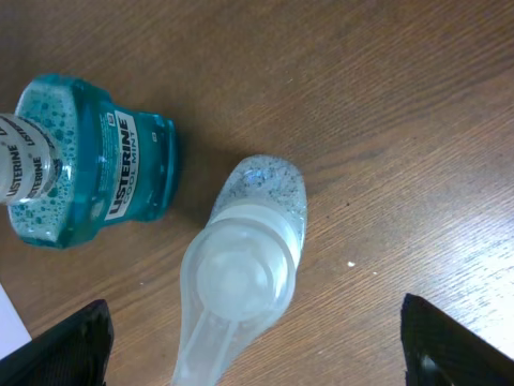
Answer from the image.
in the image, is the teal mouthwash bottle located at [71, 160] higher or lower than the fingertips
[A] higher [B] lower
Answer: A
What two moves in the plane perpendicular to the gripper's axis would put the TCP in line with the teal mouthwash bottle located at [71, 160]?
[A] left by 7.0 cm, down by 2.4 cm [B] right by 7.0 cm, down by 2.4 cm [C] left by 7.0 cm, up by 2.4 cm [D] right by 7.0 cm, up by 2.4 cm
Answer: C
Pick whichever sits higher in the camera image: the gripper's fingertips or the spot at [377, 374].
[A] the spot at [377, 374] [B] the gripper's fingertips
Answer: B
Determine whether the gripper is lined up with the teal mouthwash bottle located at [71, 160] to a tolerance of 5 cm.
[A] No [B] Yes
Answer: A
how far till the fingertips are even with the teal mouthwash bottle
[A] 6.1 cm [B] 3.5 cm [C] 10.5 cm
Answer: A
